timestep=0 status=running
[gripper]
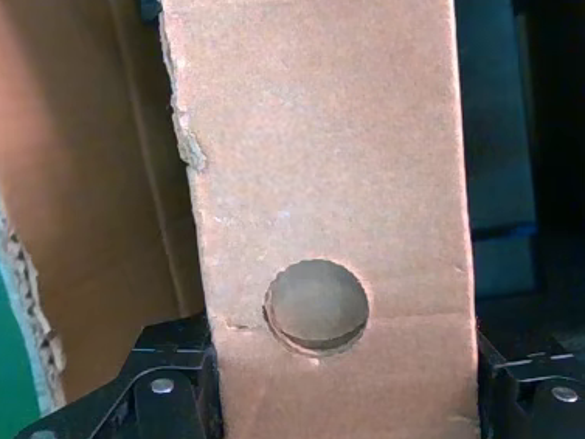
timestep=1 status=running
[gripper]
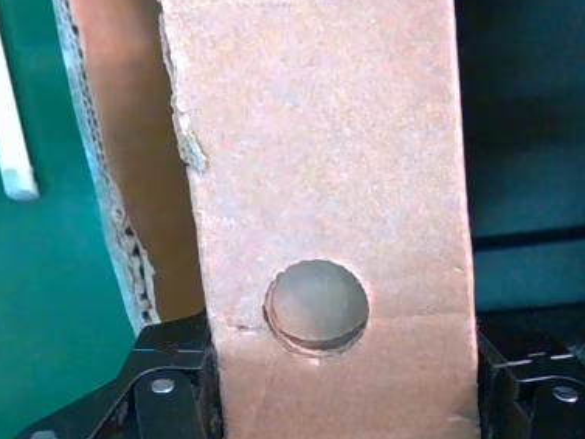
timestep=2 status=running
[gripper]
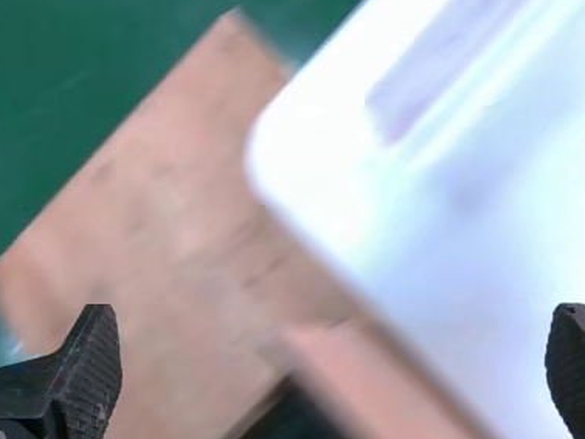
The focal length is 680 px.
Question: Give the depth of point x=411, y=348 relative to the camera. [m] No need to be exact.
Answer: 0.42 meters

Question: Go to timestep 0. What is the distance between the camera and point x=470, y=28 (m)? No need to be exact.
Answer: 0.46 meters

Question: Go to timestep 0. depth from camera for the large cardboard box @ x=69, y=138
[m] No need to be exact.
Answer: 0.32 meters

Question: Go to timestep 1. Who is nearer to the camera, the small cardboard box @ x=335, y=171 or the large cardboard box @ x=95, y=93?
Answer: the small cardboard box

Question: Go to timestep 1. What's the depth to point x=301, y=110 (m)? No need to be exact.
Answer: 0.13 meters

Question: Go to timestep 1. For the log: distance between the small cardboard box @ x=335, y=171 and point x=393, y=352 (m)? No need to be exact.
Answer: 0.04 meters

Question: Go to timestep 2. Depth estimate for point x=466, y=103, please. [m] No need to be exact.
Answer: 0.44 meters

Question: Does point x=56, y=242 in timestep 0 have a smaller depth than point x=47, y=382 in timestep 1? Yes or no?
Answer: yes

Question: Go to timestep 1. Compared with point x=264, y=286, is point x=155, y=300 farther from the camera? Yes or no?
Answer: yes

